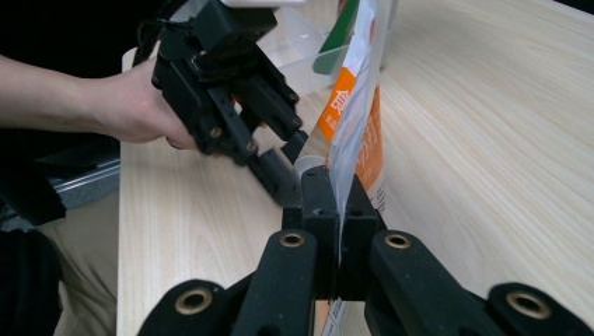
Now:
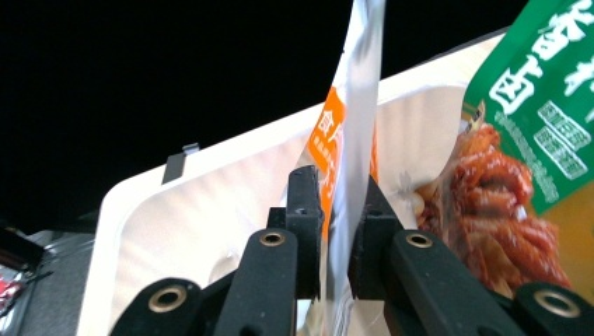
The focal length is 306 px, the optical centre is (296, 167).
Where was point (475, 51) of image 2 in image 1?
out of view
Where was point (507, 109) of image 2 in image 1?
out of view
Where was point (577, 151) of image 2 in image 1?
out of view
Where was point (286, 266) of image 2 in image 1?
on the gripper
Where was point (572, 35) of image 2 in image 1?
out of view
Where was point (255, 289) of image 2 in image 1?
on the gripper
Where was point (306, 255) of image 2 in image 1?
on the gripper
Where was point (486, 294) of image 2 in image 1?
on the gripper
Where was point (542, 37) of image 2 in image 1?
out of view
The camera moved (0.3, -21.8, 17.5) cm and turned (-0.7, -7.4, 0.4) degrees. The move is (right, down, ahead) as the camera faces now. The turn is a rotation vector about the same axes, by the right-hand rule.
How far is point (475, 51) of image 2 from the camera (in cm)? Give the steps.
Match in image 1: out of view, so can't triangulate
Estimated depth ≈ 35.4 cm
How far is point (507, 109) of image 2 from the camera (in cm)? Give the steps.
Match in image 1: out of view, so can't triangulate
Estimated depth ≈ 15.3 cm
